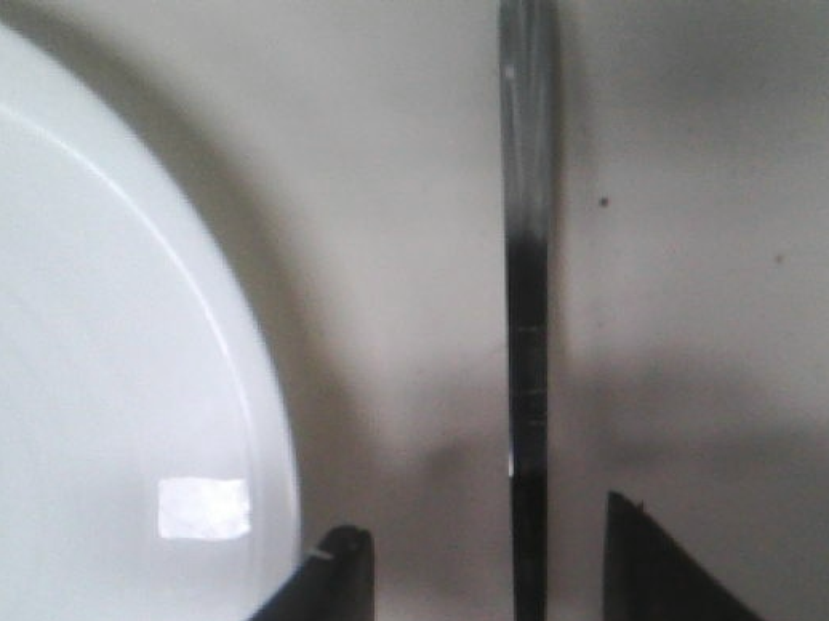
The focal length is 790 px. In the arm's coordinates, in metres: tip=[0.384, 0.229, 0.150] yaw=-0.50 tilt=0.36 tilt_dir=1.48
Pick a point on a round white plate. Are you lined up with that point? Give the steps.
Round white plate: at (136, 508)
Going straight down, the gripper lands at: (519, 535)
Error right in the image: about -0.070 m
Error up in the image: about 0.006 m
Image right, in the arm's axes = (cos(yaw), sin(yaw)) = (cos(-0.50), sin(-0.50)) = (0.878, -0.479)
Image up, in the arm's axes = (-sin(yaw), cos(yaw)) = (0.479, 0.878)
Move = error right * image right + error up * image up = -0.070 * (0.878, -0.479) + 0.006 * (0.479, 0.878) = (-0.059, 0.039) m
Target = tip + move = (0.384, 0.229) + (-0.059, 0.039) = (0.325, 0.268) m
Distance to move = sqrt((-0.059)^2 + 0.039^2) = 0.071 m
Lined up (within 0.02 m)? 0.071 >= 0.02, so no
